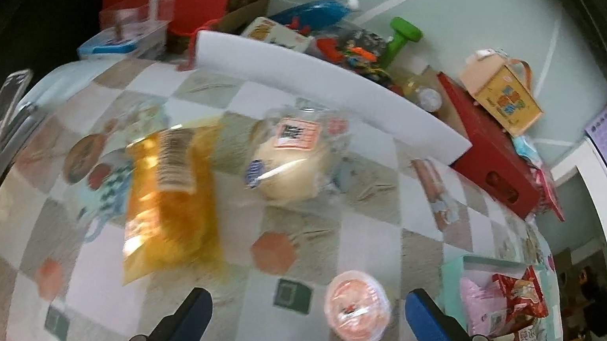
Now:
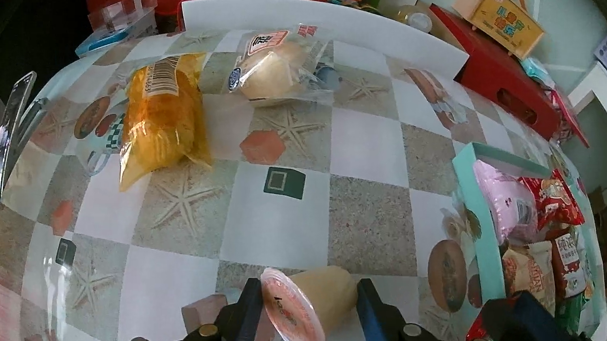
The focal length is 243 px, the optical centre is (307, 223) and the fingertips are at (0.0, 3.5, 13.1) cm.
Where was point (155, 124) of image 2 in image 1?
[172, 233]
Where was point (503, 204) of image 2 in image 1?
[479, 318]
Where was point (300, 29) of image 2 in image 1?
[331, 125]
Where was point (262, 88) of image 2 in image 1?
[284, 192]
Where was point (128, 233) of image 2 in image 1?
[131, 327]
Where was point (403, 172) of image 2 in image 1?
[397, 283]
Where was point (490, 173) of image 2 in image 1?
[473, 290]
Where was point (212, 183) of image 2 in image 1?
[222, 290]
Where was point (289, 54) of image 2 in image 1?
[320, 163]
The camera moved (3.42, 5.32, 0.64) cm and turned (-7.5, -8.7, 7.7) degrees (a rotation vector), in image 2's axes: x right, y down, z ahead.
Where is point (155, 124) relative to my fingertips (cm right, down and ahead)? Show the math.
Match in image 1: (172, 233)
Lens distortion: too large to triangulate
Depth by eye ≈ 10.8 cm
Right of the camera ≈ -8.4 cm
Down from the camera ≈ -5.5 cm
From the fingertips = (right, down, depth) − fingertips = (-8.4, -5.5, 10.8) − (0.0, 3.5, 13.1) = (-8.4, -9.0, -2.3) cm
Is that point where the fingertips would close? no
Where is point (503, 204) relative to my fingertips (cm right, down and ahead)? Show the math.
Match in image 1: (479, 318)
Lens distortion: too large to triangulate
Depth by eye ≈ 13.0 cm
Right of the camera ≈ 13.9 cm
Down from the camera ≈ -1.4 cm
From the fingertips = (right, down, depth) − fingertips = (13.9, -1.4, 13.0) − (0.0, 3.5, 13.1) = (13.9, -4.9, -0.1) cm
Is that point where the fingertips would close? no
